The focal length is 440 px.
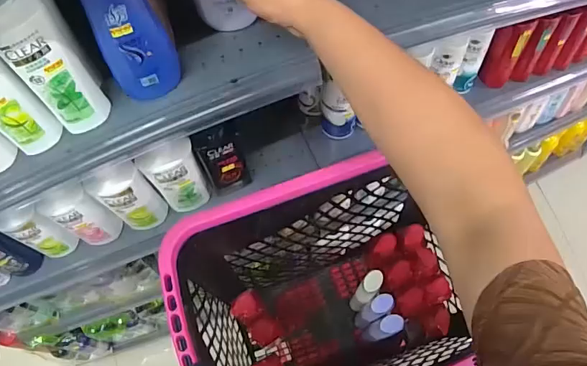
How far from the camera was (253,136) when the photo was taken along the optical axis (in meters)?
0.841

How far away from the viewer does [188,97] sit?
0.498m

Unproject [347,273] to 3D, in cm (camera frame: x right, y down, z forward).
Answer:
(13.6, 22.1, 108.0)

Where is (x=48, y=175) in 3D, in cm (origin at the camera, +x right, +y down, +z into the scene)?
(-29.7, -1.2, 48.0)

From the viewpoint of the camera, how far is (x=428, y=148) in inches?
13.58

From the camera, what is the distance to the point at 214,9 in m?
0.503

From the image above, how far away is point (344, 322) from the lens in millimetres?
1007

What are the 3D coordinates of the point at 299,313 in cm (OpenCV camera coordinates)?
(1.9, 31.5, 104.1)

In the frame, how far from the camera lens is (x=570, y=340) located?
8.47 inches

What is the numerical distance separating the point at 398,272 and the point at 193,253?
0.421 meters

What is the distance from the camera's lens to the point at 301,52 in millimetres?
523

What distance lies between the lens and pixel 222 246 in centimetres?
75.8

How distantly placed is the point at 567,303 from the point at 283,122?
2.178 feet

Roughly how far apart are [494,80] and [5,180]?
3.065 feet

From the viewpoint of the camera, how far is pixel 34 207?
60.0cm

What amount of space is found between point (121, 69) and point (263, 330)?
0.576 m
